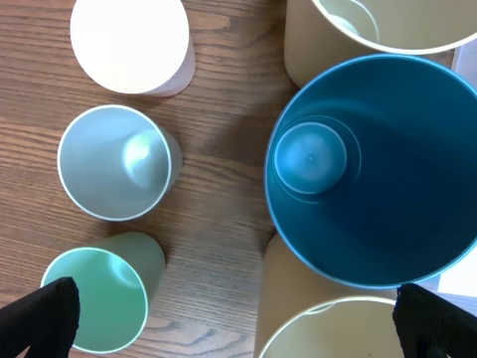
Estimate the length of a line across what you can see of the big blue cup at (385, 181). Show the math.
True size ≈ 8.8 cm
Edge pixels: (385, 55), (385, 287)
Size in the image = 287 - 55 = 232 px
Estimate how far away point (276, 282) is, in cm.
17.8
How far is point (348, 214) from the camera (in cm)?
22.1
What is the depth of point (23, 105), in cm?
29.7
